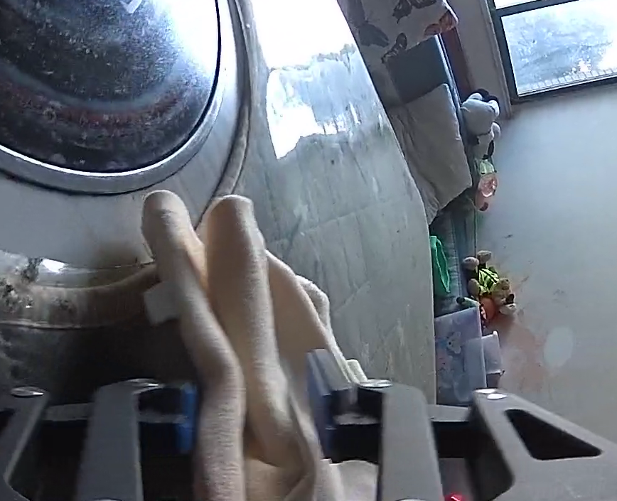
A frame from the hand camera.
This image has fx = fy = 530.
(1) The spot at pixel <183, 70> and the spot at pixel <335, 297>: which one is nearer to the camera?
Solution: spot at pixel <183, 70>
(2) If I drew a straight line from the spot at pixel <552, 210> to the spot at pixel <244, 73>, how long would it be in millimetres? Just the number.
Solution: 2659
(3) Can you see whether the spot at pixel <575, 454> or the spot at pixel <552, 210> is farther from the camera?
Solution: spot at pixel <552, 210>
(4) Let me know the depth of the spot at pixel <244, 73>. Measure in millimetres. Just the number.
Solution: 277
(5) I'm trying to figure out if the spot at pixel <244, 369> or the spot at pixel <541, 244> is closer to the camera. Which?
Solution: spot at pixel <244, 369>
